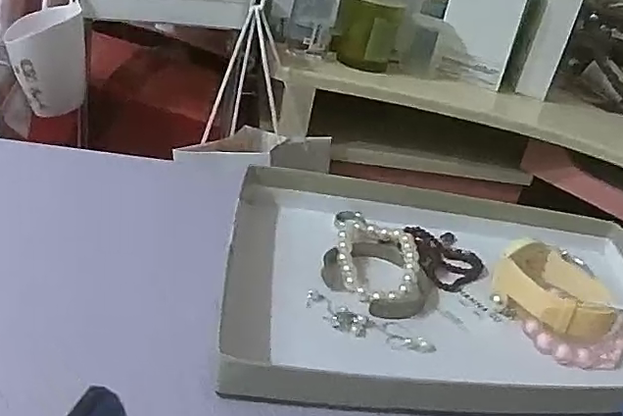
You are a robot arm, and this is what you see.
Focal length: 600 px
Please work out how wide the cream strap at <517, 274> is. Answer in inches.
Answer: Roughly 3.2in.
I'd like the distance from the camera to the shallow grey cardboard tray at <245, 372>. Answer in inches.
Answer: Roughly 10.2in.
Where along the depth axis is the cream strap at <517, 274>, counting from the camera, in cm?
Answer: Roughly 36.7cm.
